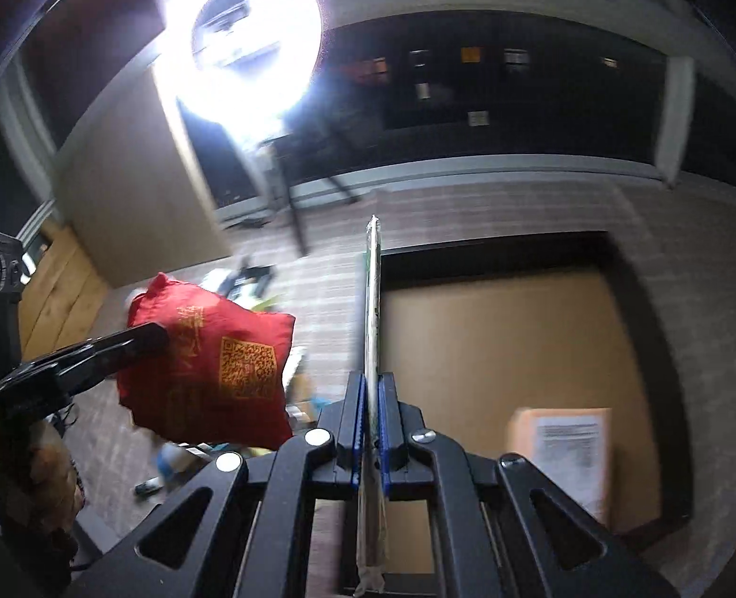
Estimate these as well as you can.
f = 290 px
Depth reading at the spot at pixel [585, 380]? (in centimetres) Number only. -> 22.7
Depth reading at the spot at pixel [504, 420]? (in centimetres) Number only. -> 23.4
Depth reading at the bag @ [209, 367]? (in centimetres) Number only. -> 14.5
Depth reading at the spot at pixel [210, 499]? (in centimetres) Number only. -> 5.2
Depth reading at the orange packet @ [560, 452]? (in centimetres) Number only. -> 16.0
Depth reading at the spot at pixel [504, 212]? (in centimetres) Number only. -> 40.3
